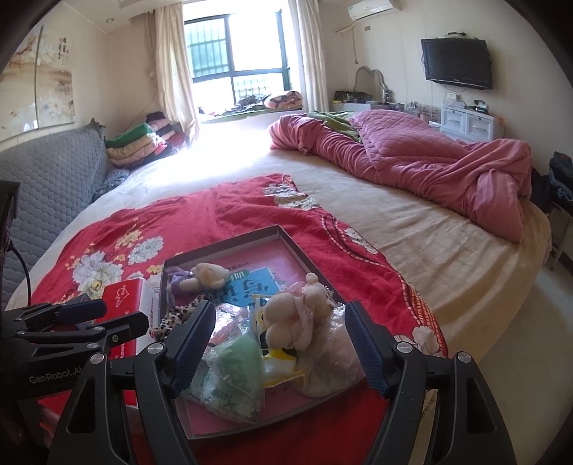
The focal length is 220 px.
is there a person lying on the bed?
no, nobody is lying on the bed.
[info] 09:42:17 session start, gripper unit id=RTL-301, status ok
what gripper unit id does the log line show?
the gripper unit id is RTL-301.
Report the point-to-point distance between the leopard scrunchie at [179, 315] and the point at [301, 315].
approx. 15.9cm
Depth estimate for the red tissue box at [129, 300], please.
approx. 20.9cm
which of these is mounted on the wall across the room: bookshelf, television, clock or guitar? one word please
television
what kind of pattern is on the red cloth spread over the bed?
it has a floral pattern with pale flowers.
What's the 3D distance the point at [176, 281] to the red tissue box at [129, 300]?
approx. 9.4cm
